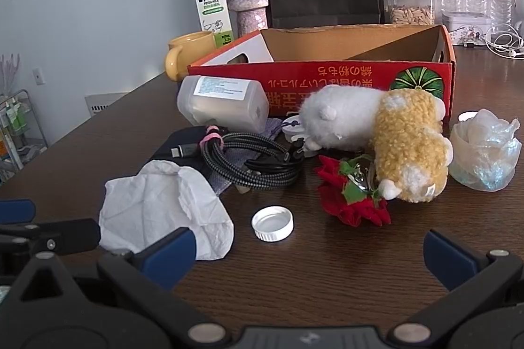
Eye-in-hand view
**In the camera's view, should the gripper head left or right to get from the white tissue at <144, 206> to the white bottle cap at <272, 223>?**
right

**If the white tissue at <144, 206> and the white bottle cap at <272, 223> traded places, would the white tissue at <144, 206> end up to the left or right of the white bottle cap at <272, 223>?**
right

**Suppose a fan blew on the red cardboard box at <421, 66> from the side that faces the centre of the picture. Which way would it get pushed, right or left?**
right

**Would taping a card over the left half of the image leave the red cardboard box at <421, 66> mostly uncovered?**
yes

